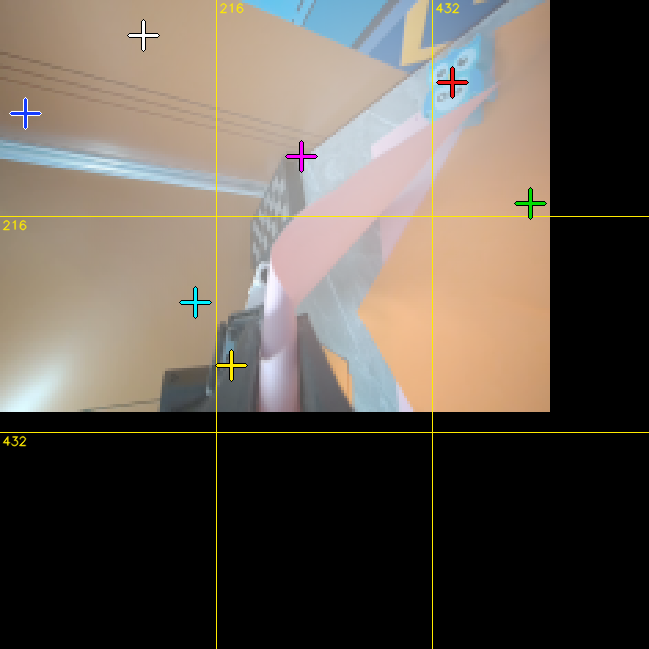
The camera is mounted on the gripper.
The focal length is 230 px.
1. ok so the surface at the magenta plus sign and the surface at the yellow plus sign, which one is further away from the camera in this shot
The surface at the magenta plus sign.
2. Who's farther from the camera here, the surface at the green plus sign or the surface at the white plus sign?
The surface at the white plus sign.
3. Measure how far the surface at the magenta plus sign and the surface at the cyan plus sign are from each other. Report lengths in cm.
About 54.6 centimeters.
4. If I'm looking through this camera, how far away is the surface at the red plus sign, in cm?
About 21.0 centimeters.
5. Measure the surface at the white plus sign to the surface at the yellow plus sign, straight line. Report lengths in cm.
About 35.1 centimeters.
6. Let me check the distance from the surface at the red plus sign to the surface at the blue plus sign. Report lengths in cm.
About 73.9 centimeters.
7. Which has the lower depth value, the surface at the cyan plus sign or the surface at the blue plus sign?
The surface at the blue plus sign.
